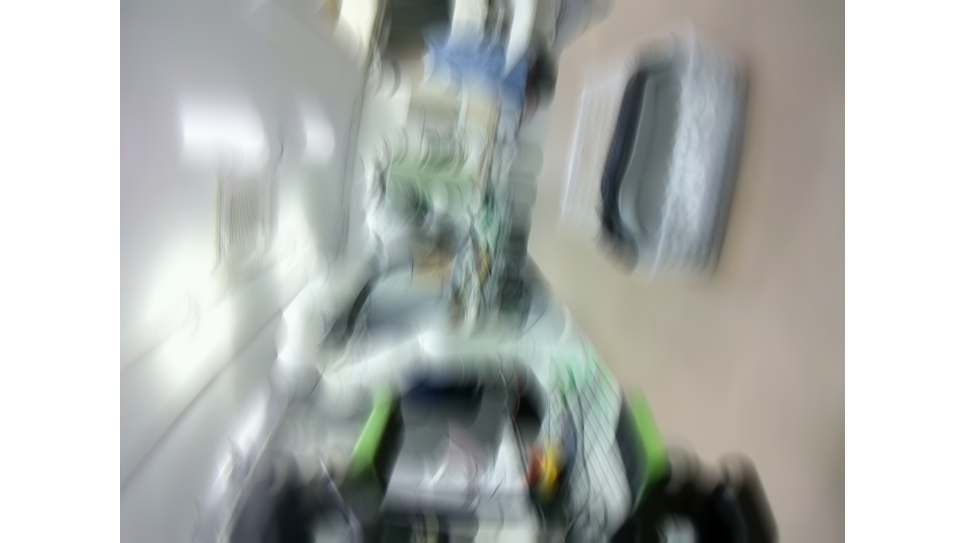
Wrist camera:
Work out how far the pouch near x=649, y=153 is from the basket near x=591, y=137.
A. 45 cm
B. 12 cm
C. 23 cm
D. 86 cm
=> C. 23 cm
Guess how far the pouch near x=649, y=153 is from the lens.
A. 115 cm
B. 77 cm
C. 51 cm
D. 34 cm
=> D. 34 cm
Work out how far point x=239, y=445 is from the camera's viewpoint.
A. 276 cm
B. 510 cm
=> A. 276 cm
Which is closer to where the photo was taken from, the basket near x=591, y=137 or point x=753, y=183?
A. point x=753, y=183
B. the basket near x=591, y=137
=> A. point x=753, y=183
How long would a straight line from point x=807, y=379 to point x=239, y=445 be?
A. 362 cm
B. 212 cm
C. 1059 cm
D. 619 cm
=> A. 362 cm
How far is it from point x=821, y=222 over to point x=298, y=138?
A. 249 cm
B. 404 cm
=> B. 404 cm
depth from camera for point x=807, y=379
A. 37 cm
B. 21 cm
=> B. 21 cm
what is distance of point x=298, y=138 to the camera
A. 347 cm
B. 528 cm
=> A. 347 cm
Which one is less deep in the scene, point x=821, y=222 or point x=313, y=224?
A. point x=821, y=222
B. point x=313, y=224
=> A. point x=821, y=222
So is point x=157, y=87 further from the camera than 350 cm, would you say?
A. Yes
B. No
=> B. No
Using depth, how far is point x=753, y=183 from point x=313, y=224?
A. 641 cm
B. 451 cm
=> B. 451 cm
